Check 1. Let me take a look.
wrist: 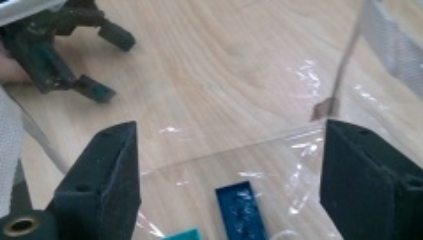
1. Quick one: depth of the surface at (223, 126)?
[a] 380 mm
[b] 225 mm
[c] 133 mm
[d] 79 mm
a
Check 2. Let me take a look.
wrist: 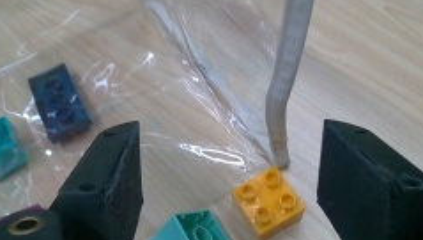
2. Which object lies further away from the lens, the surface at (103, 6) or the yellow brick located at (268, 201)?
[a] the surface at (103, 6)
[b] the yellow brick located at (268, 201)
a
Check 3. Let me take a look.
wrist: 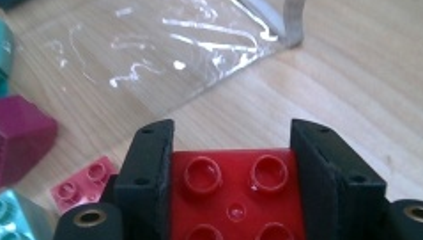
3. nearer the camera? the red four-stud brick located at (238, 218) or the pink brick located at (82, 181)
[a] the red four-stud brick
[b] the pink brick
a
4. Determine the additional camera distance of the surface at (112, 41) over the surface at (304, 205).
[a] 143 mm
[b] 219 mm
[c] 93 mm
a
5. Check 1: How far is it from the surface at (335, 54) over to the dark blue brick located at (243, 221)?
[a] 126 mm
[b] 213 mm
b
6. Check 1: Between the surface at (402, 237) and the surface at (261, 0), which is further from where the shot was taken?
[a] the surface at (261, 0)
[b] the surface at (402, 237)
a
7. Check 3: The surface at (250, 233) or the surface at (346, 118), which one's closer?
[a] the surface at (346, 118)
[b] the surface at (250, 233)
b
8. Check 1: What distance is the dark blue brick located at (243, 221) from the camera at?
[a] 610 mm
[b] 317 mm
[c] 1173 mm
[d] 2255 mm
b
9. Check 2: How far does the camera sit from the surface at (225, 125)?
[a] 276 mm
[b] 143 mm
a
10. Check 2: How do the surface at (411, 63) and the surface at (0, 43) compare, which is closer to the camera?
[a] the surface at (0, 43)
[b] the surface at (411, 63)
b
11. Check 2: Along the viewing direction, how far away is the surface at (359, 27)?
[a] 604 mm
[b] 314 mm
b
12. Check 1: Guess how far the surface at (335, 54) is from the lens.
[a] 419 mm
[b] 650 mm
a
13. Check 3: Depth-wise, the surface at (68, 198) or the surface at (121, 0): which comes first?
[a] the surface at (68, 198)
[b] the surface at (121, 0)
a
